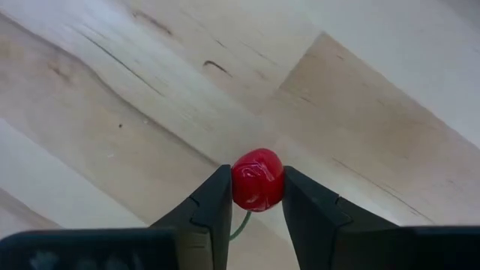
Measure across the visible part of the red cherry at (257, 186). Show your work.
True size ≈ 2.5 cm
Opposite edges: (257, 149), (257, 211)
Apparent size = 211 - 149 = 62 px
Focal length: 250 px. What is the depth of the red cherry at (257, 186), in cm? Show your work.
Depth = focal length * true size / apparent size = 250 * 2.5 / 62 = 10.1 cm
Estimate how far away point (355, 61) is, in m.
0.101
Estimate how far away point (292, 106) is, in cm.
11.0
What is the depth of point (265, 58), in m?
0.106
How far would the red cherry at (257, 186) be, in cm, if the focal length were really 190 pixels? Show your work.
Depth = focal length * true size / apparent size = 190 * 2.5 / 62 = 7.7 cm
